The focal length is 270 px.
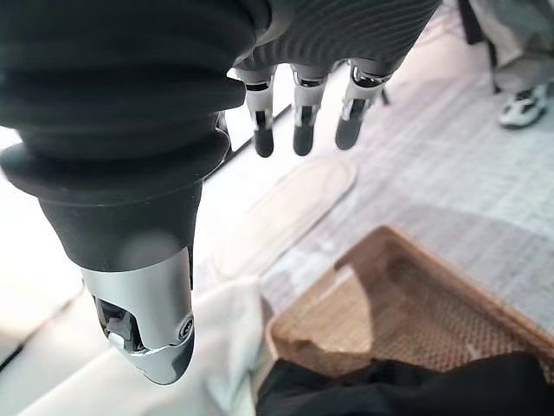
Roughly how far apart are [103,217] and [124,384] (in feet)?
1.251

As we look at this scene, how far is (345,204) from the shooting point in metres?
1.027

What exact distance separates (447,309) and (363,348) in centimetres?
15.6

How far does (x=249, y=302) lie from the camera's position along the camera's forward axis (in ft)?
1.800

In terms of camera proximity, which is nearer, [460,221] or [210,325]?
[210,325]

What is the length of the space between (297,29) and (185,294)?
8.9 centimetres

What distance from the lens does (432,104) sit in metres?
1.158

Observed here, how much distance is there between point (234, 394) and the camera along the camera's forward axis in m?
0.396

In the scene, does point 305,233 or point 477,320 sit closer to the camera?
point 477,320

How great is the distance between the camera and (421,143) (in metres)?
1.027

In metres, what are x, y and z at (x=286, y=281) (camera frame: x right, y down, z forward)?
(0.068, 0.207, 0.923)

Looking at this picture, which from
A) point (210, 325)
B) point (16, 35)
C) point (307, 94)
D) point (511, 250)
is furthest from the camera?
point (511, 250)

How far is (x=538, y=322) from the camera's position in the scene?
49.3 cm

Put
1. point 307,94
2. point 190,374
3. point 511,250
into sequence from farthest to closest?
point 511,250 → point 190,374 → point 307,94

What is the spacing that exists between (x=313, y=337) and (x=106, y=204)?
1.769ft

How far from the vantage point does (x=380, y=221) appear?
873 millimetres

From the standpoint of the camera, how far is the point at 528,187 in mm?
678

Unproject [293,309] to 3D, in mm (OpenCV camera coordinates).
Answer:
(50, 166, 504)

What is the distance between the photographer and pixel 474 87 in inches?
42.29

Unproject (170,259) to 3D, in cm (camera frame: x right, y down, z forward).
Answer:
(-2.9, 1.2, 8.4)

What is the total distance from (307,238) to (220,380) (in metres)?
0.678

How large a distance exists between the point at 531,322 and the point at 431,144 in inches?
32.41

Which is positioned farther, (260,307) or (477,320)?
(260,307)
